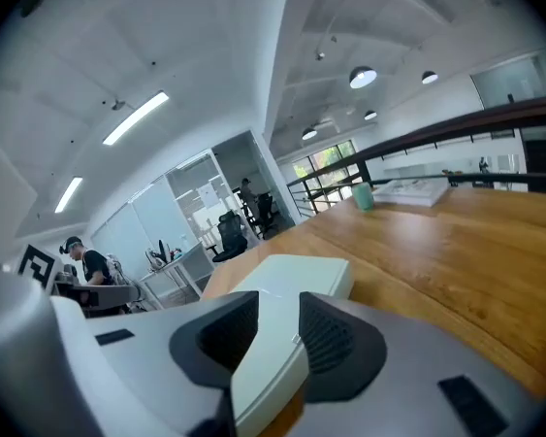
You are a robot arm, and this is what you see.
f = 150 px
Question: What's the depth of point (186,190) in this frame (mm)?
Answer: 2717

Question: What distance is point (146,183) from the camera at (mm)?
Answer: 2566

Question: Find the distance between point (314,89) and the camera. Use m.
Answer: 3.515

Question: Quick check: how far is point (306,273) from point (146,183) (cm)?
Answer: 372.0

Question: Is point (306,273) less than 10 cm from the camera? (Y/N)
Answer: N

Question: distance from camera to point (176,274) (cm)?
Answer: 286.7

